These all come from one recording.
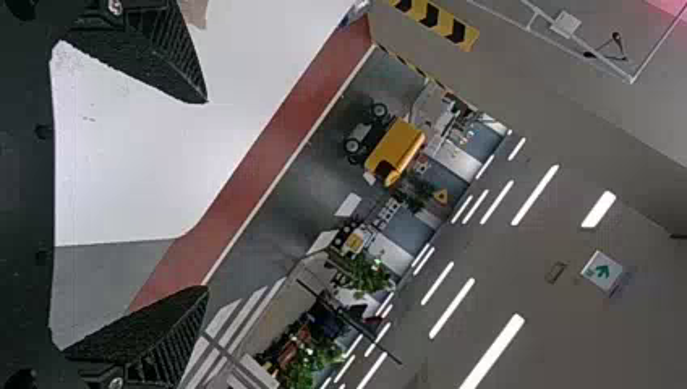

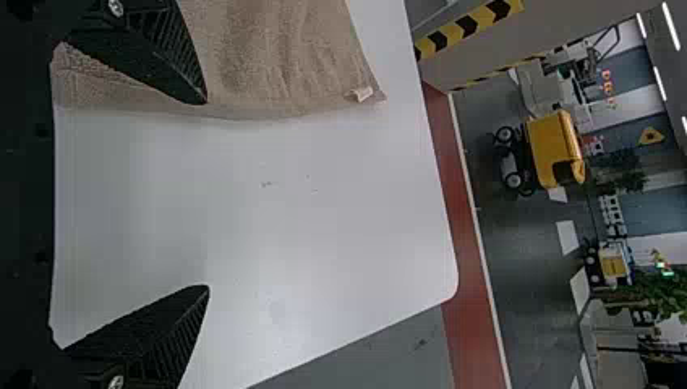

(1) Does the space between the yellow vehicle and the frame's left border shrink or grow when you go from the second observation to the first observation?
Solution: shrink
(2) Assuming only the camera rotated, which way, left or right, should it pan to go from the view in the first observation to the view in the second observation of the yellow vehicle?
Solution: left
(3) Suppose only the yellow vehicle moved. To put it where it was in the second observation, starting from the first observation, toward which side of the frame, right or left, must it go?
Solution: right
